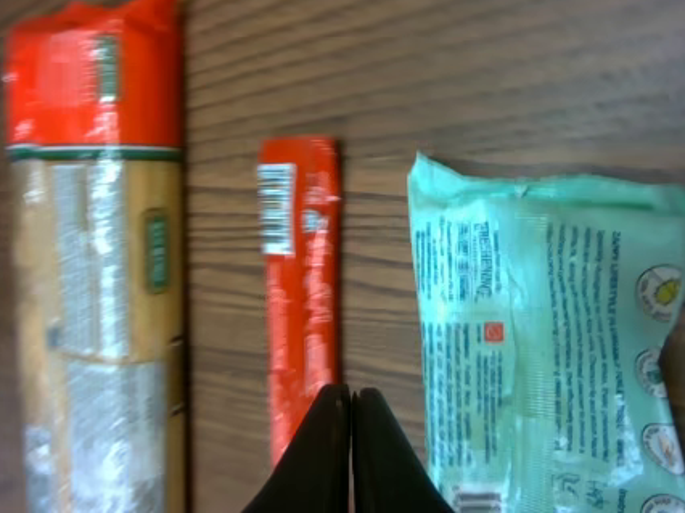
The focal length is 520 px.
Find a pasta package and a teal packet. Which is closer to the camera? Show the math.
Pasta package: at (94, 57), depth ≈ 19.2 cm
Teal packet: at (550, 256), depth ≈ 13.9 cm
Depths: 13.9 < 19.2
Closer to the camera: teal packet
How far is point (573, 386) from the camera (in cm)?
13.7
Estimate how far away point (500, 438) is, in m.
0.146
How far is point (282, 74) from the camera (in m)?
0.194
